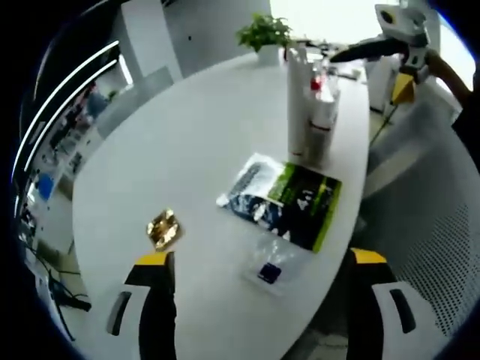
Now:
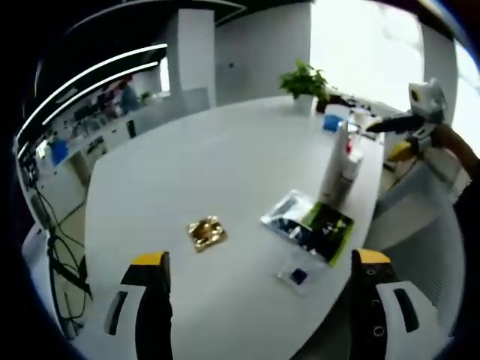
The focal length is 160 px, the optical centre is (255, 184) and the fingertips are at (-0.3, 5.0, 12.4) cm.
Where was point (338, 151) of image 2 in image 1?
[298, 89]
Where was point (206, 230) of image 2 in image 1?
[162, 227]
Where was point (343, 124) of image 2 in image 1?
[298, 53]
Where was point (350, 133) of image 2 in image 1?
[315, 66]
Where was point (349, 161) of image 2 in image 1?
[319, 101]
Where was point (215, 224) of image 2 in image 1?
[171, 218]
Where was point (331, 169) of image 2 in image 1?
[295, 115]
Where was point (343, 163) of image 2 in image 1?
[310, 106]
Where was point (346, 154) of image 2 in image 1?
[313, 93]
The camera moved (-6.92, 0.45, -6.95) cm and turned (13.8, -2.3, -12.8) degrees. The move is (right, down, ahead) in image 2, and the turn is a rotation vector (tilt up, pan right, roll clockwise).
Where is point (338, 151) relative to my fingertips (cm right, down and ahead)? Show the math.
Match in image 1: (298, 89)
Lens distortion: too large to triangulate
Estimated depth ~ 23.5 cm
Right of the camera ~ 13.7 cm
Down from the camera ~ -5.4 cm
From the fingertips = (right, down, depth) - fingertips = (13.7, -5.4, 23.5) - (-0.3, 5.0, 12.4) = (14.0, -10.4, 11.1) cm
Between the fingers? no
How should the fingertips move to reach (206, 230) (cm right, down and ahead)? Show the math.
Match in image 1: (162, 227)
Lens distortion: too large to triangulate
Estimated depth ~ 28.1 cm
Right of the camera ~ -9.2 cm
Down from the camera ~ 8.5 cm
From the fingertips = (right, down, depth) - fingertips = (-9.2, 8.5, 28.1) - (-0.3, 5.0, 12.4) = (-8.9, 3.5, 15.7) cm
Between the fingers? no
